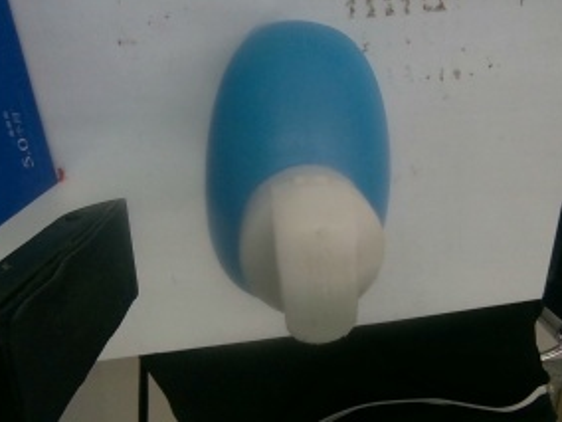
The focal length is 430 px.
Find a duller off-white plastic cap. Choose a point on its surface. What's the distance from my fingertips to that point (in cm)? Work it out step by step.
Where the fingertips would meet: at (331, 213), depth: about 11.4 cm
Duller off-white plastic cap: at (315, 254), depth: about 8.9 cm
Ahead = object depth - fingertip depth = 8.9 - 11.4 = -2.5 cm
Right of the fingertips: about -0.5 cm
Down from the fingertips: about 0.7 cm
Straight-line distance = sqrt(ahead^2 + right^2 + down^2) = sqrt((-2.5)^2 + (-0.5)^2 + 0.7^2) = 2.6 cm
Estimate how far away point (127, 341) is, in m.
0.314
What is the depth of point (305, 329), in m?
0.094
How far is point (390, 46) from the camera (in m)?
0.267
